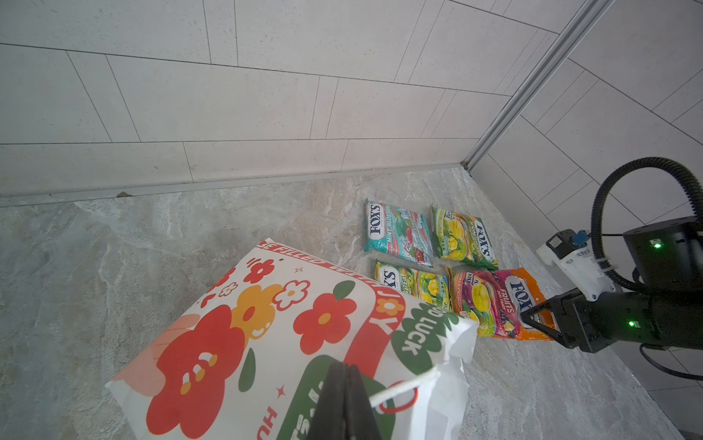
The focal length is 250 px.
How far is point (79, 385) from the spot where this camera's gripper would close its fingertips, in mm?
367

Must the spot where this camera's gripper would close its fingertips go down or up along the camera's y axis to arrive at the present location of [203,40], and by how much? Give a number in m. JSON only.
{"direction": "up", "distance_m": 0.297}

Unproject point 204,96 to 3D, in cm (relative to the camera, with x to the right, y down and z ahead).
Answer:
(-21.2, -20.2, 38.4)

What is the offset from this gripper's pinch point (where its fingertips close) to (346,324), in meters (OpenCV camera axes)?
(0.004, -0.006, 0.037)

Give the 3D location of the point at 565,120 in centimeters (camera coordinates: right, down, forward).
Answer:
(54.0, -25.4, 58.6)

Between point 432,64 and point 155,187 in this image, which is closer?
point 155,187

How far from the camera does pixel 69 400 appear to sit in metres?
0.270

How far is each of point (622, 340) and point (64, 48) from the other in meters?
0.770

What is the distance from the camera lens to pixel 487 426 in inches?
14.64

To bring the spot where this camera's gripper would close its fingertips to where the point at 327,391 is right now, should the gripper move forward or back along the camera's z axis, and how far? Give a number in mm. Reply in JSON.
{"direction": "back", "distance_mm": 22}

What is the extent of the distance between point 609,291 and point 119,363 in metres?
0.645

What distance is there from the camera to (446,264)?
0.534 metres

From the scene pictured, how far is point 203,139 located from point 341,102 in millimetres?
264

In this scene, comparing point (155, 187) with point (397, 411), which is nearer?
point (397, 411)

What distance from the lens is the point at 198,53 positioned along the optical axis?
13.42 inches

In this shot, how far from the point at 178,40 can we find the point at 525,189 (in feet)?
2.700

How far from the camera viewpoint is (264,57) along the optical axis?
1.230 feet

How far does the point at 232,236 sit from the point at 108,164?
227mm

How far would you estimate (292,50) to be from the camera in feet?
1.252

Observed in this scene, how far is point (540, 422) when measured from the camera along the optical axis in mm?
396

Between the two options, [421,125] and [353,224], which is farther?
[421,125]

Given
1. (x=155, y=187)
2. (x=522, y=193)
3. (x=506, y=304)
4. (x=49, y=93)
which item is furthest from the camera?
(x=522, y=193)

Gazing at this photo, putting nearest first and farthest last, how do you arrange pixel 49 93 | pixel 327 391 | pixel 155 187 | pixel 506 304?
1. pixel 327 391
2. pixel 49 93
3. pixel 155 187
4. pixel 506 304

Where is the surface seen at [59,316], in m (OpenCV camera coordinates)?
(-0.354, 0.096, 0.307)

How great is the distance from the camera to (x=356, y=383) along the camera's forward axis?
0.075 meters

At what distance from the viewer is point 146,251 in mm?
379

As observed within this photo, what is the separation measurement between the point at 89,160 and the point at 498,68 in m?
0.820
